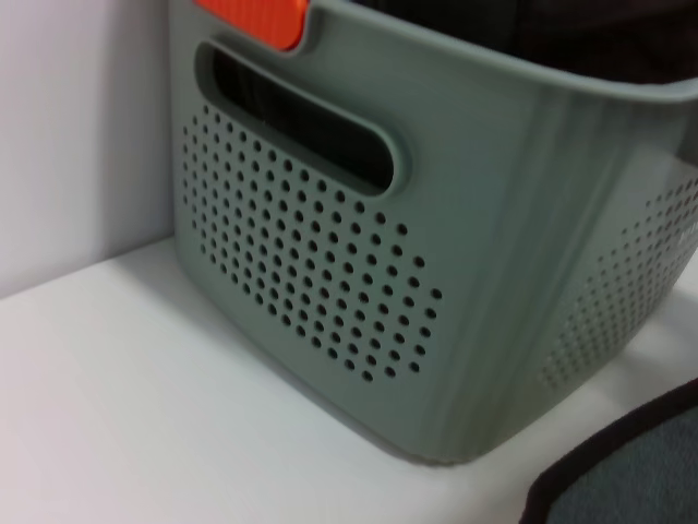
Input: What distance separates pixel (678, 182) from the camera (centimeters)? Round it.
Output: I'd estimate 29 cm.
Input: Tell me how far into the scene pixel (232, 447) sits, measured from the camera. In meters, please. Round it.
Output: About 0.32 m.
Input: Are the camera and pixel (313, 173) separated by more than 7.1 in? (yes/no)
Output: yes
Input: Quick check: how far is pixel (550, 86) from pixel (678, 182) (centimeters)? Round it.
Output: Close to 12 cm.
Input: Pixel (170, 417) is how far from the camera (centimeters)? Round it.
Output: 33 cm or so.
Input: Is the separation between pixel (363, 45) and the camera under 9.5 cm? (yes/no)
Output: no
